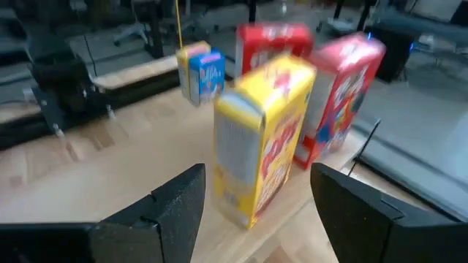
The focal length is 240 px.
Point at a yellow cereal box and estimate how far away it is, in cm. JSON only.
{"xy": [260, 109], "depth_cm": 13.3}
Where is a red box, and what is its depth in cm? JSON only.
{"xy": [268, 39], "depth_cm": 22.4}
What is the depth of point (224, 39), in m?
3.313
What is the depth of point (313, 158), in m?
0.247
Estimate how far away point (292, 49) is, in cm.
23.8
